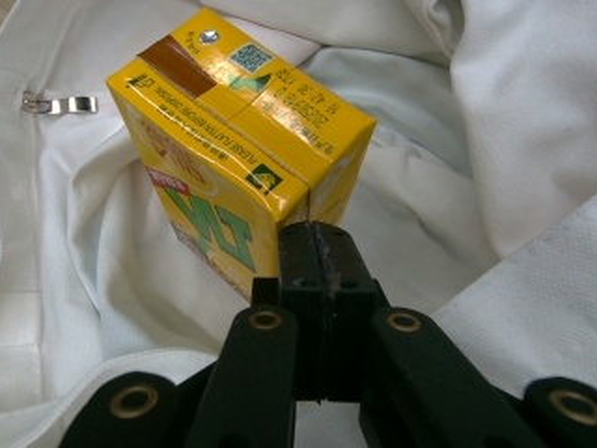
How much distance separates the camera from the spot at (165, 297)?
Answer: 180 mm.
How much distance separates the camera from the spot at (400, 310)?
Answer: 76 mm.
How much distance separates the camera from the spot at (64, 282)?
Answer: 154 mm.
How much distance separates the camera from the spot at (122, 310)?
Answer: 144 mm.
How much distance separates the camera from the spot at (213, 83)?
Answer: 112 mm.
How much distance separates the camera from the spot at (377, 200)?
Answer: 207 mm.
